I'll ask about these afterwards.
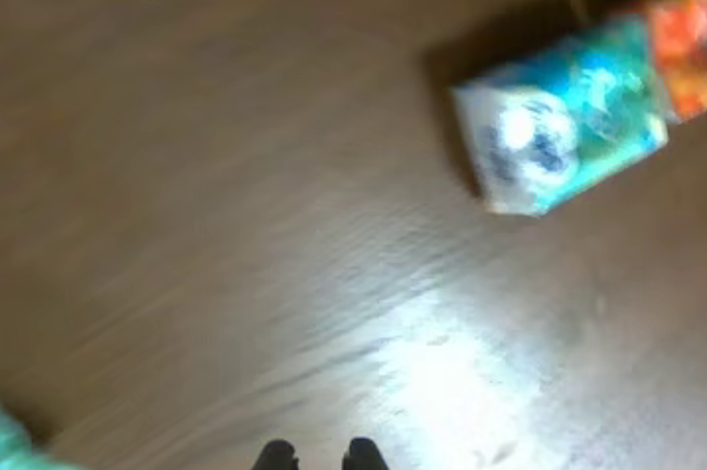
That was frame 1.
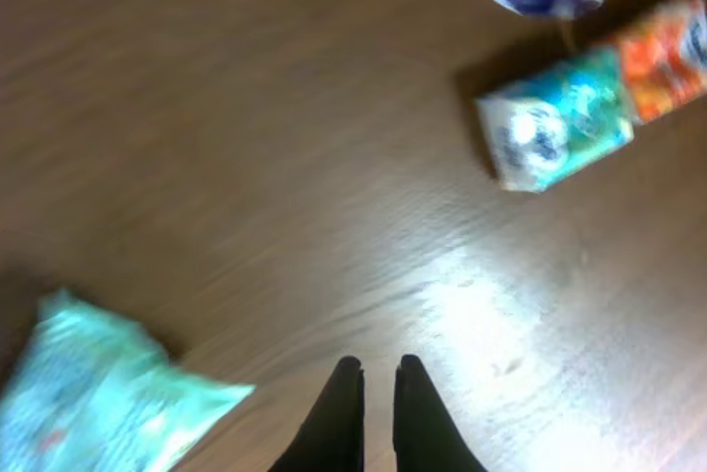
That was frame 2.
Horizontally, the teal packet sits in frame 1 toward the right.
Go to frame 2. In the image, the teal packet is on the right.
